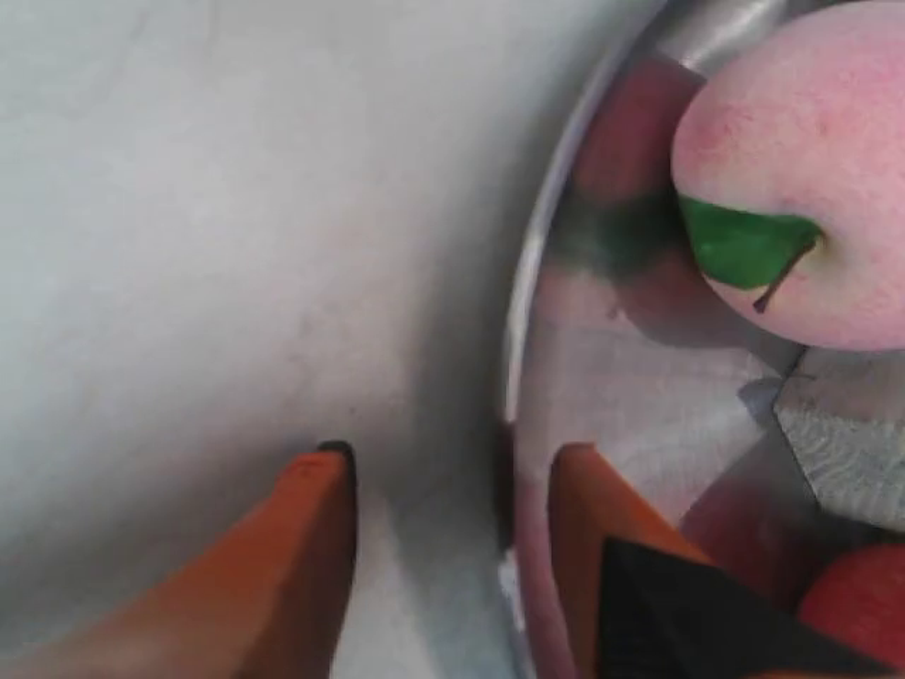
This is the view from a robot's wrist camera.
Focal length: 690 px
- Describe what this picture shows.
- Orange gripper fingers reach in beside the rim of a shiny metal dish holding a pink fruit with a green leaf, a grey angular object and part of a rounded red object, all on a pale grey surface.
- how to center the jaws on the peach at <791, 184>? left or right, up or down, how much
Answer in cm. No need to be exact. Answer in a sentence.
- Slide 6 cm right and 5 cm up.
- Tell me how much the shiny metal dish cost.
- Can't tell from the photo.
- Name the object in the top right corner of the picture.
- A pink fruit with a green leaf.
